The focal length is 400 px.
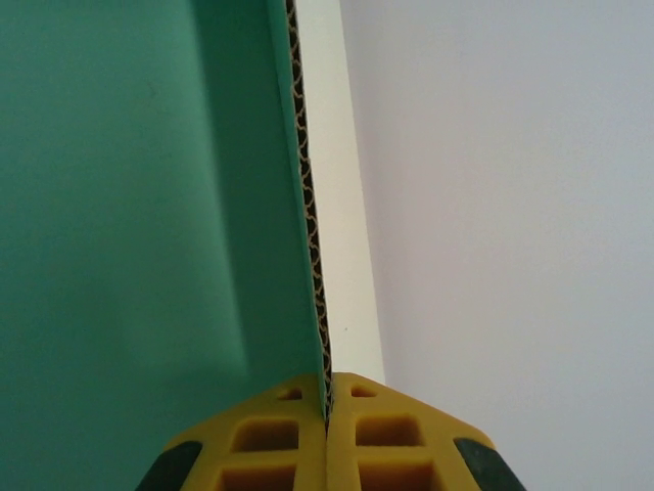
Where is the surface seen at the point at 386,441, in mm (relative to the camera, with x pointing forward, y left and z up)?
(74, -11, -37)

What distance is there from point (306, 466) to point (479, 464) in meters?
0.025

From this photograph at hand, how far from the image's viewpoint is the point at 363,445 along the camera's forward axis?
0.238 feet

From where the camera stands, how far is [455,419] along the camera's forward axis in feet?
0.226

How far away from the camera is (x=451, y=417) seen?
0.229 feet

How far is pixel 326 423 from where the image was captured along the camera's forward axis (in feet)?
0.226

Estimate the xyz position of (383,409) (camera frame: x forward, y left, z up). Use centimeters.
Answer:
(7.3, -1.0, -3.0)

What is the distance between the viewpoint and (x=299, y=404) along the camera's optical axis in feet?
0.248

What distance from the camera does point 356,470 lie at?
5.7 centimetres

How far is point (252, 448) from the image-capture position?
0.239 ft

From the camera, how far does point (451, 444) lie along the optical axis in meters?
0.062
